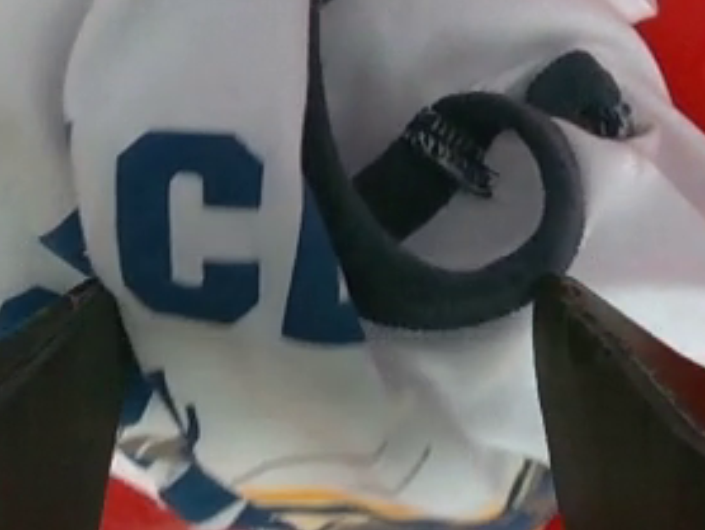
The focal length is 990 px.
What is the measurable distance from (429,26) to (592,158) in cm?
3.7

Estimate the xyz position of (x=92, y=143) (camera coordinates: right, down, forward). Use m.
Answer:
(-0.034, -0.016, 0.126)

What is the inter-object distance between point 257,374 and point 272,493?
0.04m

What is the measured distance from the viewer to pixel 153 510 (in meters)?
0.23

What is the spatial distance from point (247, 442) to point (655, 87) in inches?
4.17

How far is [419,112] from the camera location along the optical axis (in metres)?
0.17

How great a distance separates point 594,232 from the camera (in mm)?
161

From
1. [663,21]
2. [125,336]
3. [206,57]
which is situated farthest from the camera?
[663,21]

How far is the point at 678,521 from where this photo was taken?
0.09 metres

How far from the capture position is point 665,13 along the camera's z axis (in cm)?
22.0

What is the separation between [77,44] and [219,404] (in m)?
0.06

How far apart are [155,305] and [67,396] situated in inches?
0.77

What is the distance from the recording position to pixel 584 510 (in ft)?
0.41

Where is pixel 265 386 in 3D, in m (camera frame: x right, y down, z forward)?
(-0.012, 0.017, 0.139)

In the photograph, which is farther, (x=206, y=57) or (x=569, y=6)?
(x=569, y=6)

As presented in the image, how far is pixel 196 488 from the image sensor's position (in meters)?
0.19

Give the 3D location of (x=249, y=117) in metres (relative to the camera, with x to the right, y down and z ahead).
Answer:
(-0.013, -0.019, 0.124)

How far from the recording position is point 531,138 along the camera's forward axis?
0.516ft

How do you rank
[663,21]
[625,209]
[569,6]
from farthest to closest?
[663,21], [569,6], [625,209]

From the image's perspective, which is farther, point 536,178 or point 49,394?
point 536,178

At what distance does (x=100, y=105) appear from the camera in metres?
0.12

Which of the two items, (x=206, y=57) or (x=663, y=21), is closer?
(x=206, y=57)

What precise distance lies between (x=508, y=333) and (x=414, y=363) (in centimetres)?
1.6
